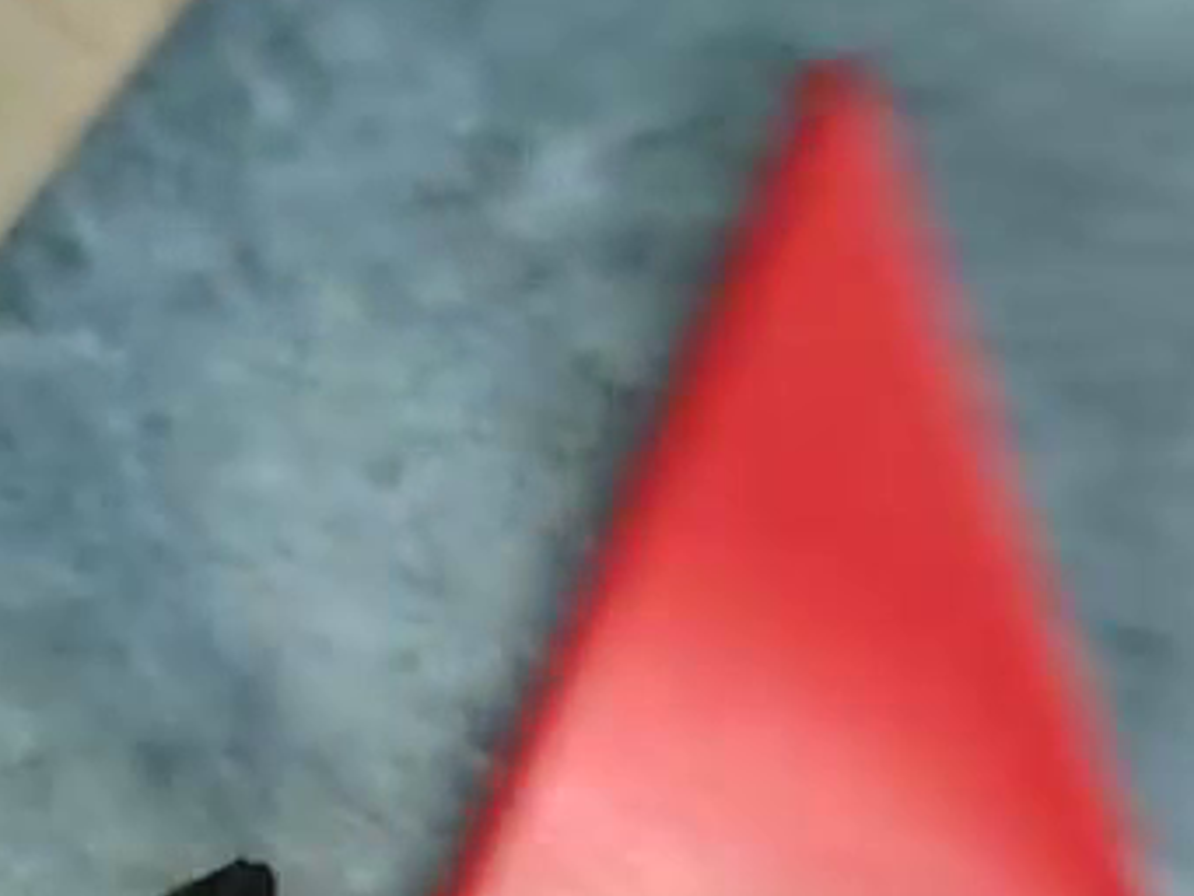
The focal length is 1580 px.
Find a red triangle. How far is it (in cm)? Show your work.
Pixel: (789, 694)
Endpoints: (566, 631), (1148, 889)
Span in the image = √((1148 - 566)² + (889 - 631)²) = 637 px
True span ≈ 4.4 cm
Depth = focal length · true span / span in the image = 1580 · 4.4 / 637 = 10.9 cm
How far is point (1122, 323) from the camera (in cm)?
10.1
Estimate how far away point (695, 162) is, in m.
0.098
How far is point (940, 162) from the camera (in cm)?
9.7
